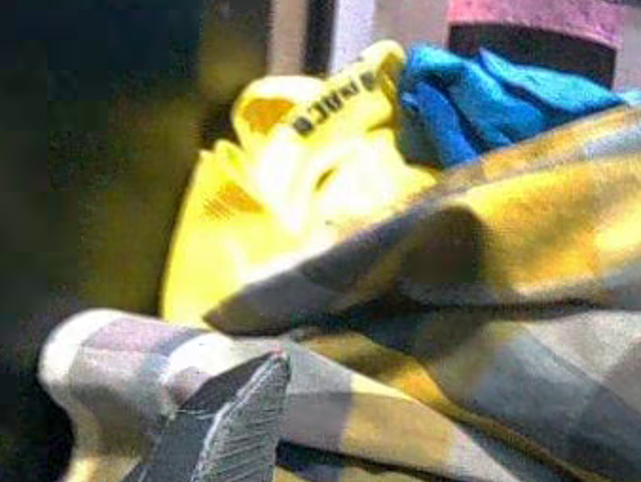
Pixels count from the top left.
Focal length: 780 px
Q: Estimate the camera's range to the yellow-grey plaid shirt @ 602,304.
A) 322 millimeters
B) 213 millimeters
A: B) 213 millimeters
Q: the depth at the spot at 200,454?
A) 356 millimeters
B) 84 millimeters
C) 734 millimeters
D) 173 millimeters
A: B) 84 millimeters
Q: Estimate the distance from the camera to the spot at 302,465.
A) 469 millimeters
B) 241 millimeters
A: B) 241 millimeters
Q: distance from camera to the spot at 607,289?
A) 592 millimeters
B) 995 millimeters
C) 352 millimeters
D) 209 millimeters
A: D) 209 millimeters
Q: Of the spot at 289,160 and the spot at 579,329, is the latter farther from the camera?
A) Yes
B) No
A: B) No
Q: Would you say the spot at 376,308 lies more than 130 millimeters from where the camera is?
A) No
B) Yes
A: B) Yes
